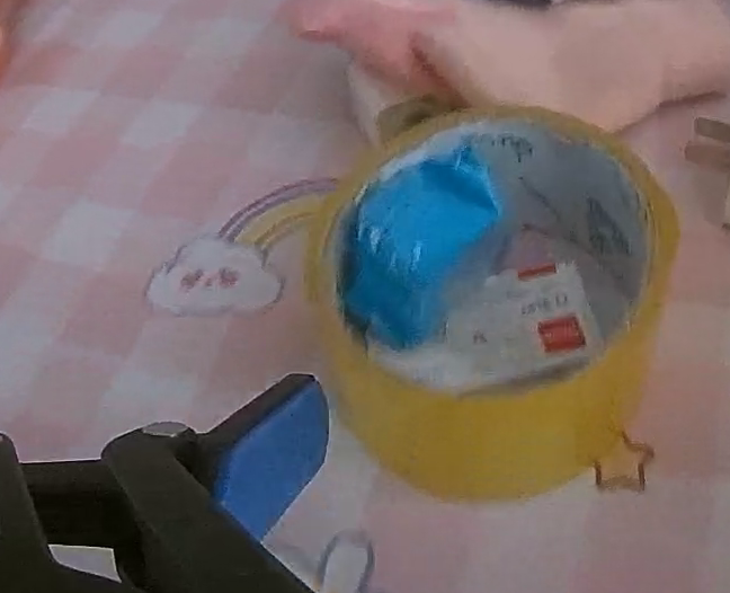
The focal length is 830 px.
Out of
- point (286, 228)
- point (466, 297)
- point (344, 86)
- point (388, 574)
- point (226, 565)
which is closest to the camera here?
point (226, 565)

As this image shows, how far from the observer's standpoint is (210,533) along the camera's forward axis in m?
0.08

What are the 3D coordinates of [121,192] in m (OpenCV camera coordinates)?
(-0.084, -0.033, 0.280)

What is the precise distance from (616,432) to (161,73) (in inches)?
8.78

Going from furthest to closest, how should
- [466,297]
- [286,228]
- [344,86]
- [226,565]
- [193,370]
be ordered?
[344,86] > [286,228] > [193,370] > [466,297] > [226,565]

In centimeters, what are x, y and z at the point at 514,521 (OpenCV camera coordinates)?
(3.3, 5.3, 18.9)

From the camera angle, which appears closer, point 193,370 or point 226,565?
point 226,565

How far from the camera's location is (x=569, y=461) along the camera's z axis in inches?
7.34

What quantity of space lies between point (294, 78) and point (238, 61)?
29mm

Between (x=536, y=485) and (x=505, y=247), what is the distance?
0.204ft

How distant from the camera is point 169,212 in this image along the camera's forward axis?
0.27 m

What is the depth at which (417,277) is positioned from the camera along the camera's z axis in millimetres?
190

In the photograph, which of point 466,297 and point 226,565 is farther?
point 466,297

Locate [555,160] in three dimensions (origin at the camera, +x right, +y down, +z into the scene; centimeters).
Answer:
(4.8, -3.4, 20.9)

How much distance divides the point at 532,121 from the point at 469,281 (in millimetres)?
44

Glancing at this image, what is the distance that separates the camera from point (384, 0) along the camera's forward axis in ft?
0.81

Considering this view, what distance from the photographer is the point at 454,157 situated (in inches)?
8.06

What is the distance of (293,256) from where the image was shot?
25.1 centimetres

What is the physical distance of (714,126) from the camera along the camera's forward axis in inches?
9.30

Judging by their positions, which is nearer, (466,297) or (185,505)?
(185,505)

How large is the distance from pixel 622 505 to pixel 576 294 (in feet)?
0.18

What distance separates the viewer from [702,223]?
0.23 m

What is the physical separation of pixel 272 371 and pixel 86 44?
19.8cm
